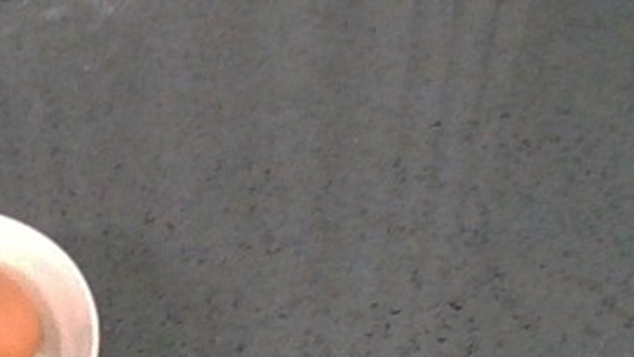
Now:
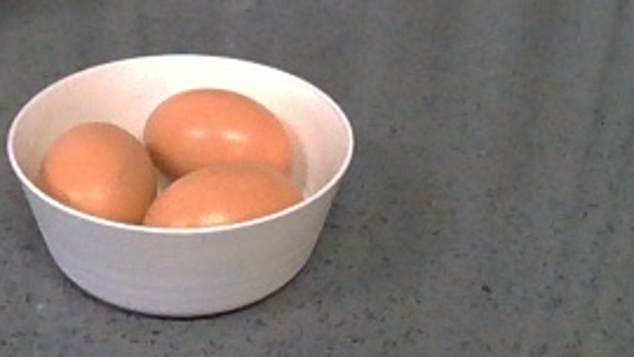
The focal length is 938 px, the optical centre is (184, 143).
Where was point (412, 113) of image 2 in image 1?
[192, 196]
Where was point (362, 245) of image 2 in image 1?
out of view
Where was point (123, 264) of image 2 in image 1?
out of view
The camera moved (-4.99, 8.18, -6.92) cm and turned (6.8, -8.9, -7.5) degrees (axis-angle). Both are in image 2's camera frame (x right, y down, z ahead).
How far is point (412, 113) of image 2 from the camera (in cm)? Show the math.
Same point in image 1: (192, 196)
Lens distortion: small
Without the rotation = (192, 196) rotated by (-6.8, 8.9, 7.5) degrees = (325, 321)
Parallax in y = 321 − 113 = 208 px
Pixels from centre = 321 − 143 = 178 px
Depth = (focal length × move down − pixels from centre × move ahead) ÷ parallax = (938 × 8.18 − 178 × (-6.92)) ÷ 208 = (7672.84 − (-1231.76)) ÷ 208 = 8904.6 ÷ 208 = 42.8 cm
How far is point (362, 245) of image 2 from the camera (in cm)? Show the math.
Same point in image 1: out of view, so can't triangulate
Depth ≈ 34.4 cm
